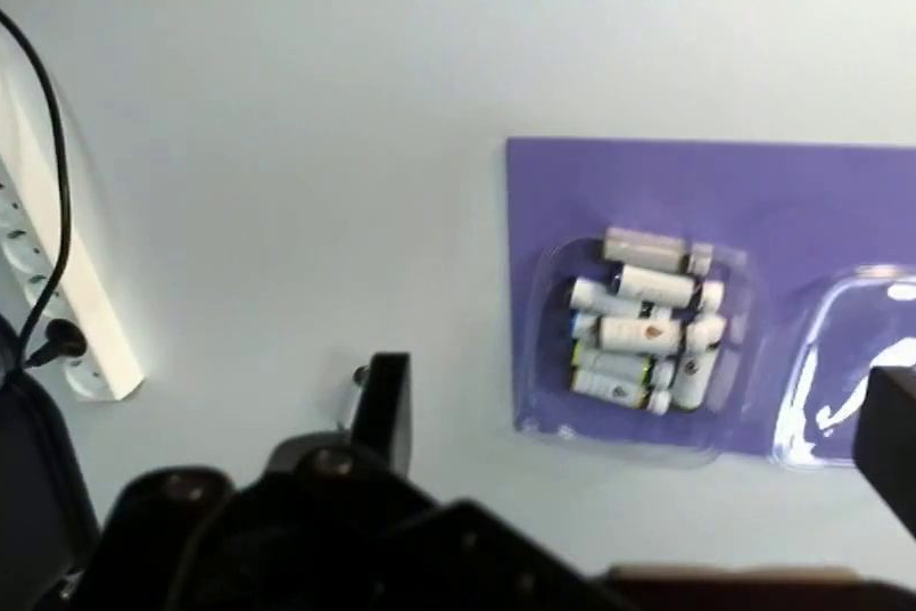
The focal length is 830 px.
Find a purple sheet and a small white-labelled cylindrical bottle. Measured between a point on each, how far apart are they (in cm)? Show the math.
Purple sheet: at (824, 209), depth ≈ 56.8 cm
Small white-labelled cylindrical bottle: at (642, 283), depth ≈ 59.7 cm
Gap in the image plane ≈ 12.8 cm
Depth gap = 59.7 - 56.8 = 2.9 cm
Total distance = √(gap in the image plane² + depth gap²) = √(12.8² + 2.9²) = 13.1 cm
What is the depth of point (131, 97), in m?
0.654
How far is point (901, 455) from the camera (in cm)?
14.4
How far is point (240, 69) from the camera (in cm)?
62.3
